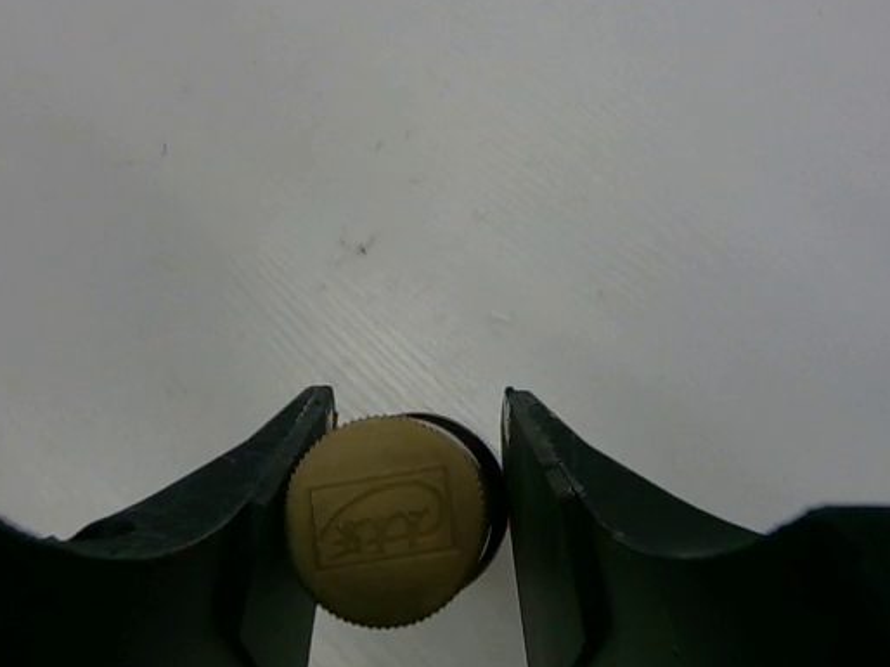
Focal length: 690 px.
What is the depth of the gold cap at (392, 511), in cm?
8.3
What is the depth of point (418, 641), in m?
0.226
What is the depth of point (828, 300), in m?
0.247
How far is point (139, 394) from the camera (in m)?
0.252
